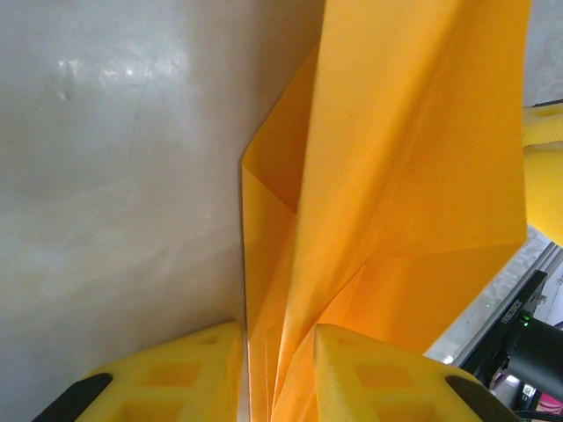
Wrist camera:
What depth does the camera see the paper plane at 396,158 at? Answer in a sentence.
The photo places the paper plane at 396,158 at a depth of 3.6 in.

How far from the camera would you say the point at 214,32 is? Answer in a sentence.
The z-distance from the camera to the point at 214,32 is 2.5 in.

Depth reading at the point at 84,292? Answer in a sentence.
The distance between the lens and the point at 84,292 is 2.5 in.

the depth at the point at 485,50? Answer in a sentence.
From the lens, the point at 485,50 is about 3.2 in away.

From the camera's point of view, is the point at 537,25 or the point at 346,144 farther away? Answer in a sentence.
Comparing the point at 346,144 with the point at 537,25, the object at greater depth is the point at 537,25.

From the camera's point of view, is the point at 321,374 more than 7 in away?
No

Measure the paper plane at 396,158 to the point at 84,292, straight line. Answer in a sentence.
Measured point to point, the paper plane at 396,158 and the point at 84,292 are 3.1 in apart.

